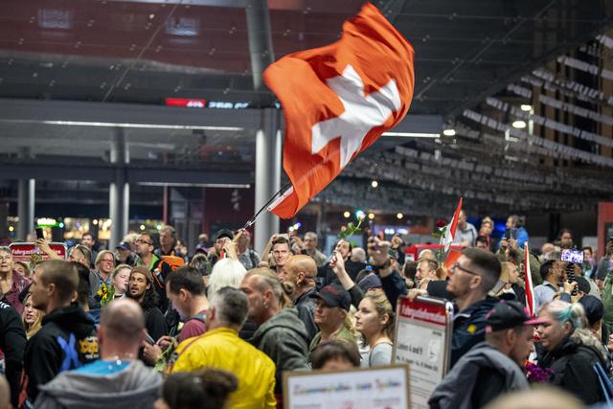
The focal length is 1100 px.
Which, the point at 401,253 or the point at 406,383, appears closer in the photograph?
the point at 406,383

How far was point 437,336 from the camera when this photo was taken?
6051mm

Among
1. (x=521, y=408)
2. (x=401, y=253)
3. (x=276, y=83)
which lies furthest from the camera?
(x=401, y=253)

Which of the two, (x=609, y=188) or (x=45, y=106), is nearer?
(x=45, y=106)

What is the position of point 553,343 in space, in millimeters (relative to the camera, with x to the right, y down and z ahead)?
(1623, 914, 7227)

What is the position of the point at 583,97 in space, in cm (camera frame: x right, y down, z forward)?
(662, -256, 2623)

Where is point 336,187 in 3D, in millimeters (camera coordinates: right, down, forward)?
(1234, -705, 44906)

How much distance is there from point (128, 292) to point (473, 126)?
769 inches

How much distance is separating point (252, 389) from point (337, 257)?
2.30 m

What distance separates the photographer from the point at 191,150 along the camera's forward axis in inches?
1200

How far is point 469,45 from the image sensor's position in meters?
17.9

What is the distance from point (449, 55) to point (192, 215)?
99.6 ft

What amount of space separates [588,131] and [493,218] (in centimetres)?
3442

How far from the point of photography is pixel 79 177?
3659 cm

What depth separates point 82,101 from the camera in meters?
22.4

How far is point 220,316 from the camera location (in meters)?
6.10

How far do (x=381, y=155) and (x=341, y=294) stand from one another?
26578 millimetres

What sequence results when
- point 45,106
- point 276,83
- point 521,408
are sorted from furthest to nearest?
point 45,106 → point 276,83 → point 521,408

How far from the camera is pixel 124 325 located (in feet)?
16.8

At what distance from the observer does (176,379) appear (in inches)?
178

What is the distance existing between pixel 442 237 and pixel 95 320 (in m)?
5.82

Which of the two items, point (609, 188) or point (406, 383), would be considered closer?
point (406, 383)

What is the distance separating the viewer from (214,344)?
589cm
